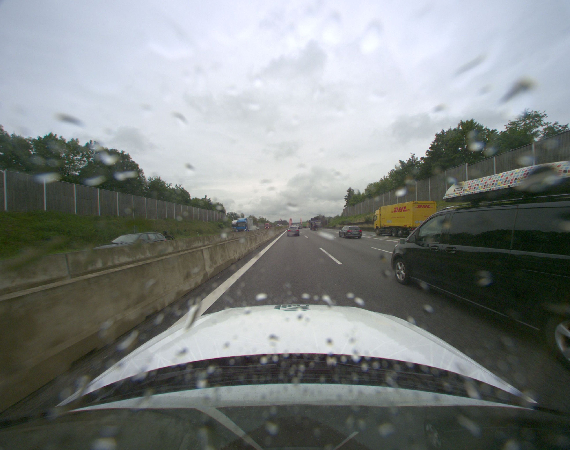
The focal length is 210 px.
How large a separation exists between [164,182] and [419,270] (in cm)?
6739

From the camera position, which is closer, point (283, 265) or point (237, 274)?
point (237, 274)

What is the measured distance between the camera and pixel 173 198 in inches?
2515

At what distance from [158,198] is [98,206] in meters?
22.1

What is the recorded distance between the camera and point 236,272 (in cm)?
694

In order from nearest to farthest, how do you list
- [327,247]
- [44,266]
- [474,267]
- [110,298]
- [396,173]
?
[110,298] → [474,267] → [44,266] → [327,247] → [396,173]

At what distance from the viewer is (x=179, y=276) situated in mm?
4710

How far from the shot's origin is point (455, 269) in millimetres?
3666

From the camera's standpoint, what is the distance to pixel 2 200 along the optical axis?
82.0 ft

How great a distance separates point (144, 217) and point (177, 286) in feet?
178

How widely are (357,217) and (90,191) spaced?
223 ft

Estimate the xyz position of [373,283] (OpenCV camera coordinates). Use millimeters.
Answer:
(2175, 1507, 5454)

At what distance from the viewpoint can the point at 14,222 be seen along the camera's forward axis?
2366 centimetres

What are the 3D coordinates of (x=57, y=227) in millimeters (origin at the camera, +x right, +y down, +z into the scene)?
(-28722, 521, 26471)

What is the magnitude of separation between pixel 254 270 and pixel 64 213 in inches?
1555

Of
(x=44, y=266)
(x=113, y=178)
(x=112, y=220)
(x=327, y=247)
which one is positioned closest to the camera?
(x=44, y=266)

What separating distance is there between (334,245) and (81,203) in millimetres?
41752

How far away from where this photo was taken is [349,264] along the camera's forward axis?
27.0ft

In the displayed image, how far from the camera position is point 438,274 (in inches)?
161

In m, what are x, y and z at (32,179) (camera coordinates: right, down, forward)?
(-33.75, -5.77, 28.05)

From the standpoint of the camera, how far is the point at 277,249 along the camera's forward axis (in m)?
13.7

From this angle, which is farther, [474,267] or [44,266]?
[44,266]

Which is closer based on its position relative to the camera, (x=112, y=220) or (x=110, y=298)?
(x=110, y=298)
